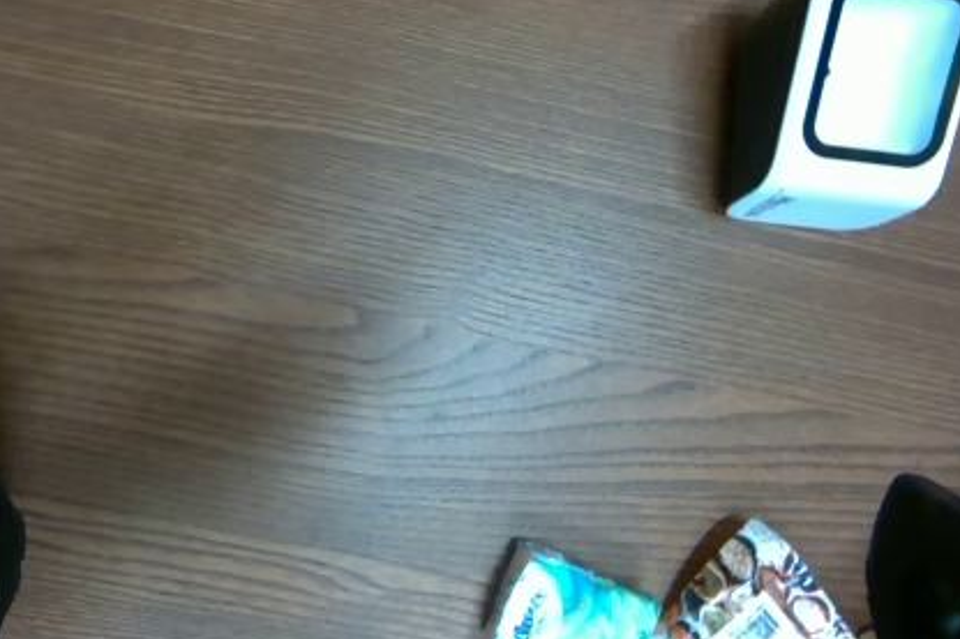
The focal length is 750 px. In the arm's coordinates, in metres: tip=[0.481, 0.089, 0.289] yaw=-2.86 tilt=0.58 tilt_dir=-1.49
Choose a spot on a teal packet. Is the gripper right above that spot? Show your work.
Teal packet: at (571, 624)
Where the gripper would land: (325, 385)
Error right in the image ≈ 0.119 m
Error up in the image ≈ -0.111 m
Image right, in the arm's axes = (cos(yaw), sin(yaw)) = (cos(-2.86), sin(-2.86)) = (-0.961, -0.278)
Image up, in the arm's axes = (-sin(yaw), cos(yaw)) = (0.278, -0.961)
Move = error right · image right + error up · image up = 0.119 · (-0.961, -0.278) + (-0.111) · (0.278, -0.961) = (-0.145, 0.074) m
Target = tip + move = (0.481, 0.089) + (-0.145, 0.074) = (0.336, 0.163) m
Length of the move = √((-0.145)² + 0.074²) = 0.163 m
Lined up (within 0.02 m)? 0.163 ≥ 0.02, so no
